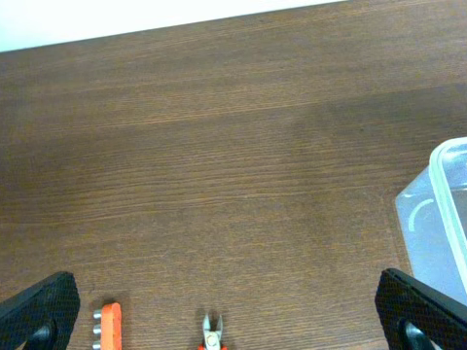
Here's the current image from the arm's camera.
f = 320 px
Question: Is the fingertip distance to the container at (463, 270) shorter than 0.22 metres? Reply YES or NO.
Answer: YES.

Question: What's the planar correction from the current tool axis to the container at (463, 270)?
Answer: Right 0.143 metres, down 0.063 metres.

